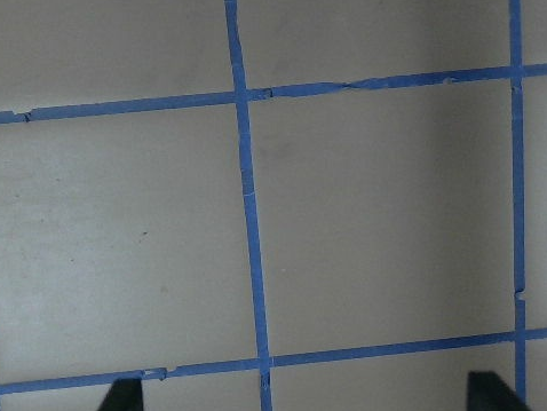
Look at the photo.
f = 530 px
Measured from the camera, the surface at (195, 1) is 43.3 cm away.
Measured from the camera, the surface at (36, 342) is 47.3 cm away.
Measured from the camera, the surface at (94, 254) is 46.3 cm away.
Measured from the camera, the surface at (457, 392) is 50.7 cm away.
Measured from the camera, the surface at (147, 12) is 43.2 cm away.
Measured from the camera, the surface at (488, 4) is 44.7 cm away.
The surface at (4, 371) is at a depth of 47.6 cm.
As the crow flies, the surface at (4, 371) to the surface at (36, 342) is 4.0 cm.
